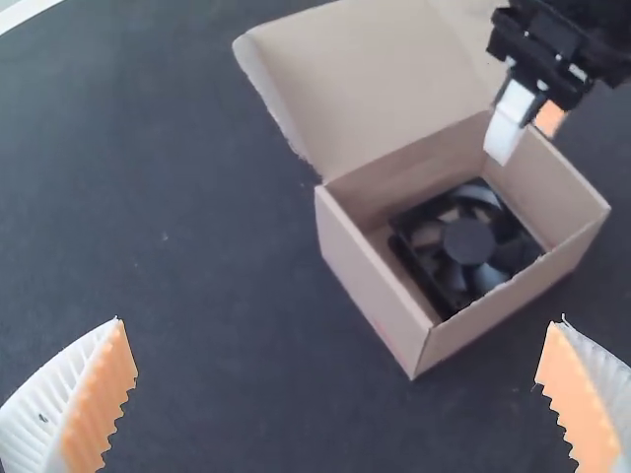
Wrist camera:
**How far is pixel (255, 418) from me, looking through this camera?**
The camera is 14.3 in from pixel (255, 418).

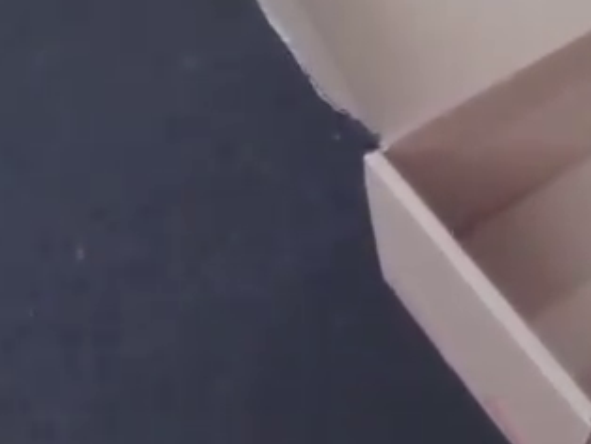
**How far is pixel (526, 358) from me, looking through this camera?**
The camera is 12.5 in from pixel (526, 358).

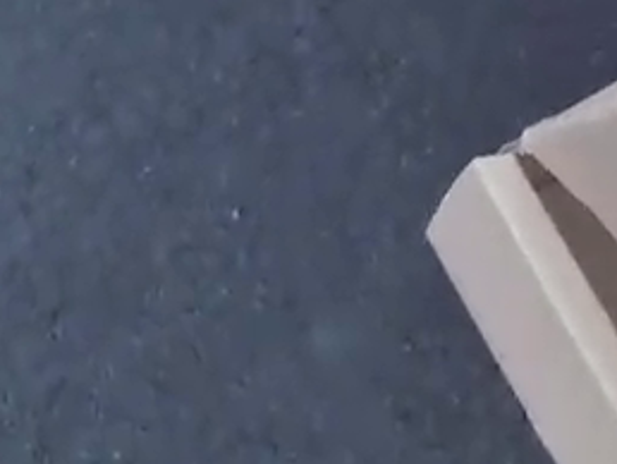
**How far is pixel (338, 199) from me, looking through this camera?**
The camera is 10.6 in from pixel (338, 199).

